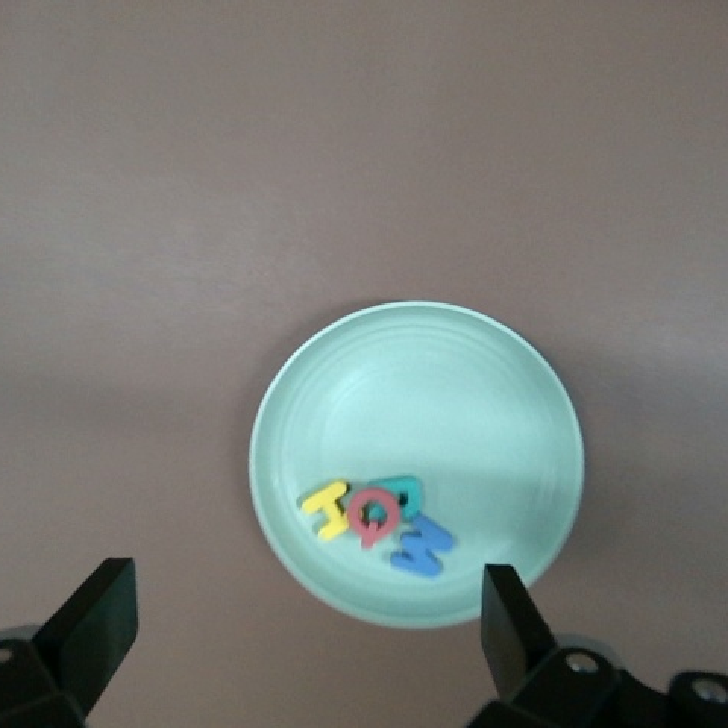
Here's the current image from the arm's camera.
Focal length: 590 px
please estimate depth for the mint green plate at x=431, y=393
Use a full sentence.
The distance from the camera to the mint green plate is 14.6 inches.

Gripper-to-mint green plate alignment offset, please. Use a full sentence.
To face the mint green plate head-on, the hand should translate 2.5 inches right and 1.2 inches up.

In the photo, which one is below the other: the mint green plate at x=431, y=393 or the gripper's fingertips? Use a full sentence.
In the photo, the gripper's fingertips are below the mint green plate at x=431, y=393.

